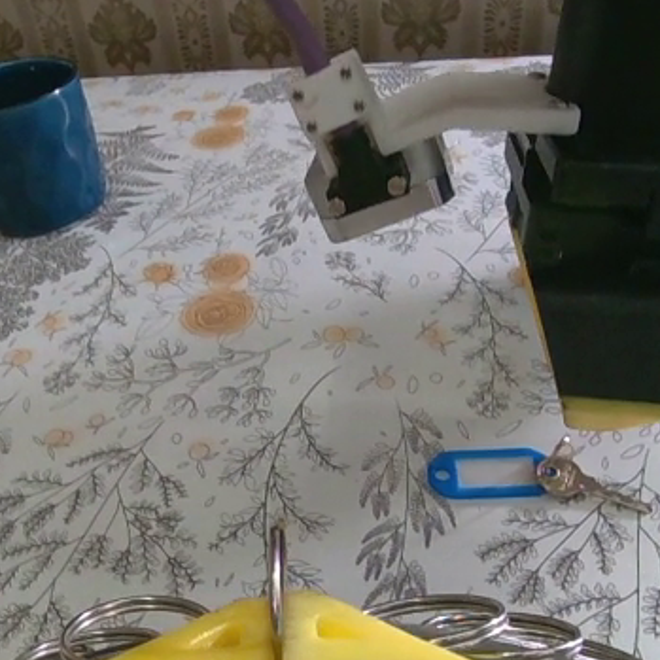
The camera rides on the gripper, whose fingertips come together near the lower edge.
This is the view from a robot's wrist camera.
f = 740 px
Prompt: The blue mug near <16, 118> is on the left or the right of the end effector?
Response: Left.

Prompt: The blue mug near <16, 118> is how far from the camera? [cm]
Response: Around 41.3 cm.

